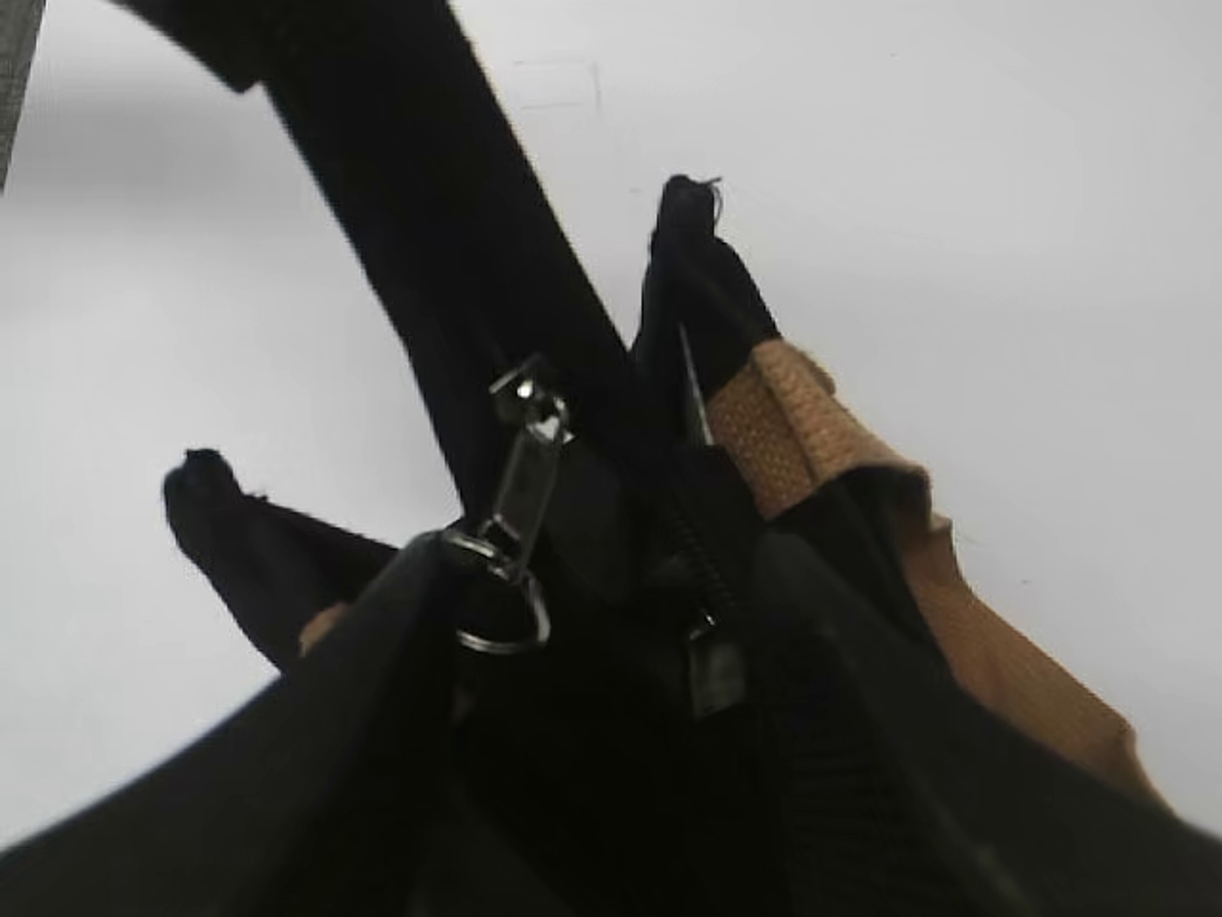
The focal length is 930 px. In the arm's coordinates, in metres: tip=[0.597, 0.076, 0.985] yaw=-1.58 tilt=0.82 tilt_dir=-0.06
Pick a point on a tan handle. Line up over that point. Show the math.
Tan handle: at (818, 425)
Going straight down, the gripper lands at: (561, 735)
Error right in the image ≈ 0.033 m
Error up in the image ≈ 0.029 m
Image right, in the arm's axes = (cos(yaw), sin(yaw)) = (cos(-1.58), sin(-1.58)) = (-0.009, -1.000)
Image up, in the arm's axes = (-sin(yaw), cos(yaw)) = (1.000, -0.009)
Move = error right × image right + error up × image up = 0.033 × (-0.009, -1.000) + 0.029 × (1.000, -0.009) = (0.029, -0.033) m
Target = tip + move = (0.597, 0.076) + (0.029, -0.033) = (0.626, 0.043) m
Length of the move = √(0.029² + (-0.033)²) = 0.044 m
Already lined up (within 0.02 m)? 0.044 ≥ 0.02, so no
